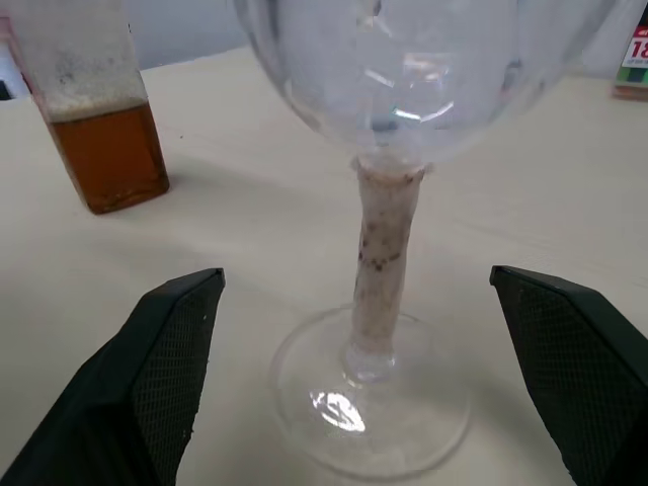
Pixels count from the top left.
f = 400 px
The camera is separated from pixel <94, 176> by 258 mm.
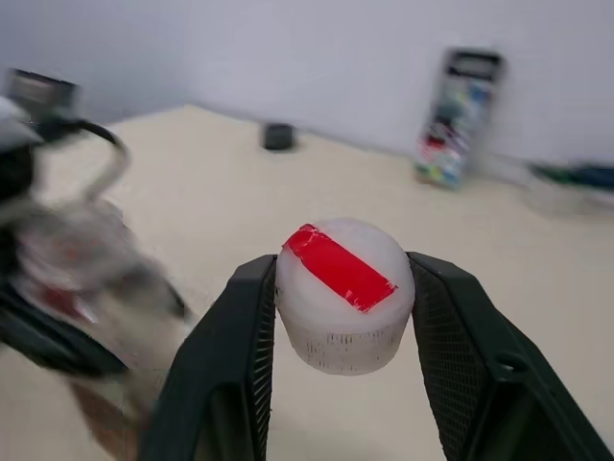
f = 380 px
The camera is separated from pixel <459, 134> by 584 mm.
